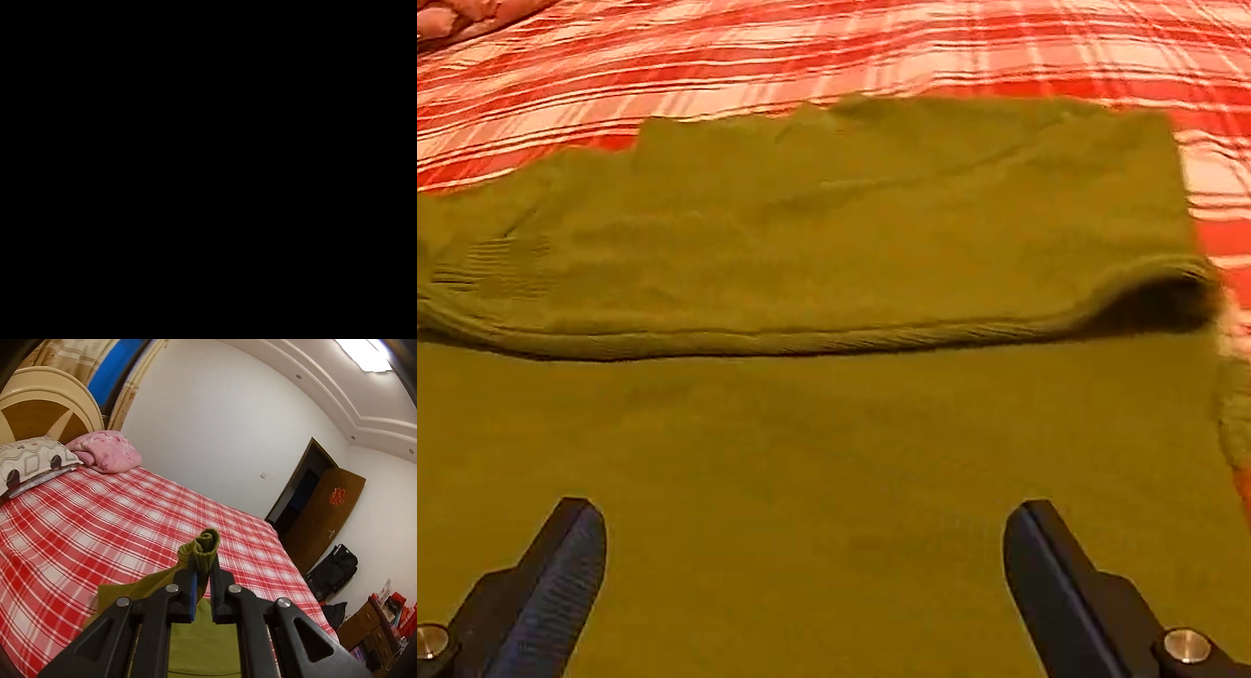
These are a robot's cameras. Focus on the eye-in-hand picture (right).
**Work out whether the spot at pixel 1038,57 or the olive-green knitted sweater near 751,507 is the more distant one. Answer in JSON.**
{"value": "spot at pixel 1038,57"}

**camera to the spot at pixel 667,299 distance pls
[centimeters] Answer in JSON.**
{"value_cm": 28.4}

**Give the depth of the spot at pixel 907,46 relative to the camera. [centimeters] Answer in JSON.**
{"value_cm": 50.1}

